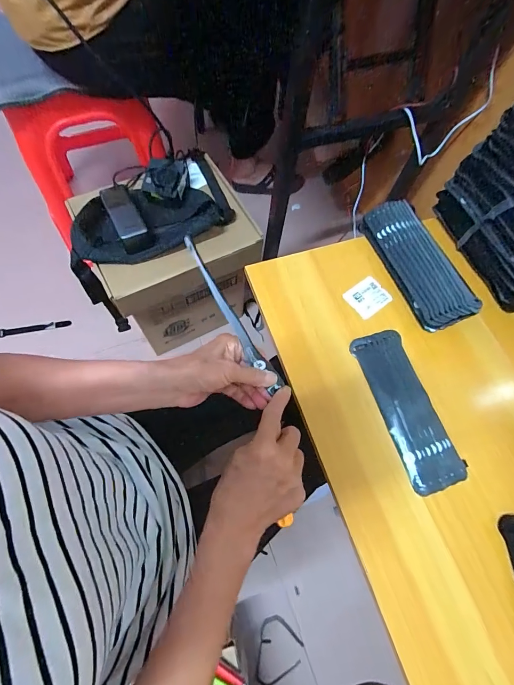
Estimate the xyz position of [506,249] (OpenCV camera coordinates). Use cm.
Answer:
(34.2, -12.8, 45.6)

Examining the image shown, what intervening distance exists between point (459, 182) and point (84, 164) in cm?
122.7

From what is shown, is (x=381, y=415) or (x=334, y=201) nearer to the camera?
(x=381, y=415)

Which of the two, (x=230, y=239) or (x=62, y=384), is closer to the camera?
(x=62, y=384)

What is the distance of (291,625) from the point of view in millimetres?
727

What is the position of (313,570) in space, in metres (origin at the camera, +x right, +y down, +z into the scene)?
(0.130, 0.521, 0.760)

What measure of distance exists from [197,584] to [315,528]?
1.974ft

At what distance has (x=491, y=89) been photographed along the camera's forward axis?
65.4 centimetres

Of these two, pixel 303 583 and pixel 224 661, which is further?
pixel 303 583

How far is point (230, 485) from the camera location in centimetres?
29.8

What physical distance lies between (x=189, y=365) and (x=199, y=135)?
0.99 meters

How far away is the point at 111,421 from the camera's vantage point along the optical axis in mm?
415

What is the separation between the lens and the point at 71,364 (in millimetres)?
320

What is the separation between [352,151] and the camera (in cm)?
97.6

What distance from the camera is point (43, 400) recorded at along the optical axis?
30.6 cm

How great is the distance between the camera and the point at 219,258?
2.178 feet

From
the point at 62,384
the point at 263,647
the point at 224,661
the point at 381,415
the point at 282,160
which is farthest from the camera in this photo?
the point at 282,160

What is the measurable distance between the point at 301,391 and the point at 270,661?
2.197ft

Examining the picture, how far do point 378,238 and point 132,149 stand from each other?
1059 mm

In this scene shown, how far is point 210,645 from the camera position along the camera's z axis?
0.862 ft

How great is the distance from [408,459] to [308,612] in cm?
57.3

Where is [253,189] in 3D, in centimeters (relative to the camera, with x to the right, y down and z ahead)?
(-1.5, -57.8, 125.3)

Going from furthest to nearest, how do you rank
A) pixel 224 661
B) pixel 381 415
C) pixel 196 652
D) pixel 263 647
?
pixel 263 647, pixel 224 661, pixel 381 415, pixel 196 652
